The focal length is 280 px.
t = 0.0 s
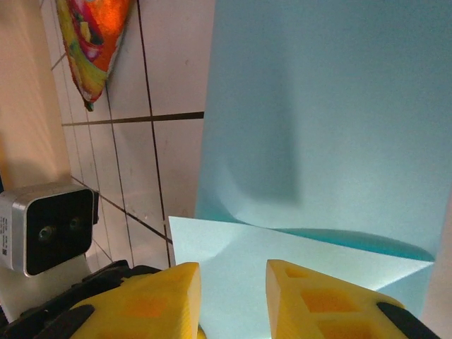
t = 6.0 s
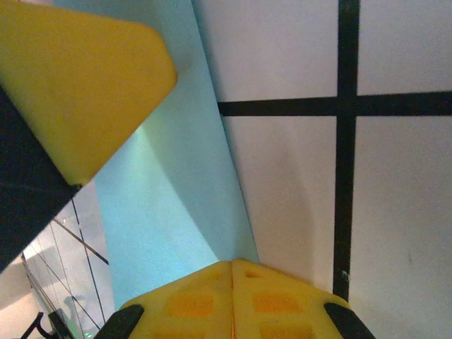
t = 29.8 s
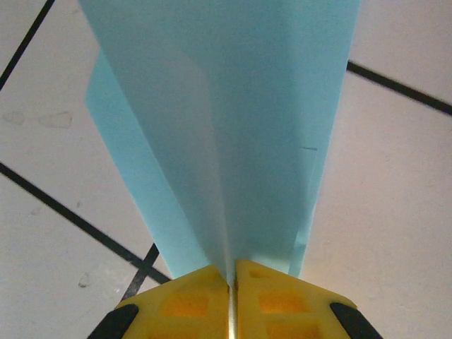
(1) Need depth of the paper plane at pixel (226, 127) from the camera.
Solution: 10.1 cm from the camera.
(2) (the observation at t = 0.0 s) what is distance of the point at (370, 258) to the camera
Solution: 9.8 cm from the camera.
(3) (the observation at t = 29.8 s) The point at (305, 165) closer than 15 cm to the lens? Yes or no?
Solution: Yes.
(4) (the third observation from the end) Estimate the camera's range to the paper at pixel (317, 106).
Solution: It's roughly 10.4 cm from the lens.
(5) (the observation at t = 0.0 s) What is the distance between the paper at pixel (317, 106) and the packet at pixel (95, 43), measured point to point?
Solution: I get 19.4 cm.
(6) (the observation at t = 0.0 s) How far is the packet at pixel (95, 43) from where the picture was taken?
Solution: It's roughly 21.8 cm from the lens.
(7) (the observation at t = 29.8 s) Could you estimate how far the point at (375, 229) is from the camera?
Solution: 9.2 cm, roughly.
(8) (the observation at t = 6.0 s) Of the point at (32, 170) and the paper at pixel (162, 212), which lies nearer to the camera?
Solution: The closer one is the point at (32, 170).
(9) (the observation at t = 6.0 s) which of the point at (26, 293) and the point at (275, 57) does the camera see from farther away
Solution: The farther one is the point at (26, 293).
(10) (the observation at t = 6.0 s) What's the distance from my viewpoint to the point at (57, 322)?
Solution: 42.9 cm from the camera.
